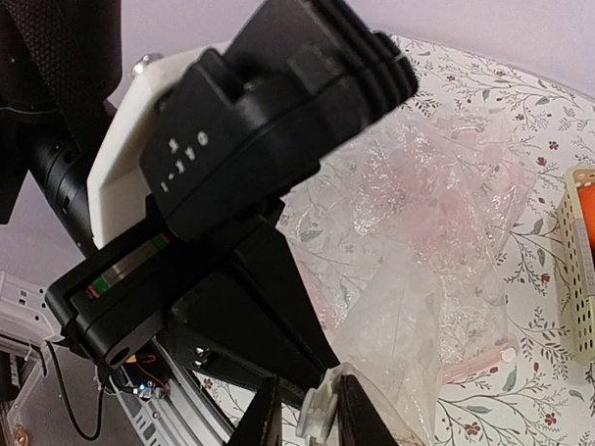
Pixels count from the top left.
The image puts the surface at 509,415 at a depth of 0.258 m.
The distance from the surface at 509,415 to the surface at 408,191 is 0.305 m.
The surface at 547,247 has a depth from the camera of 0.322 m.
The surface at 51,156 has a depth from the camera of 0.116 m.
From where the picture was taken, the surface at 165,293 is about 0.089 m away.
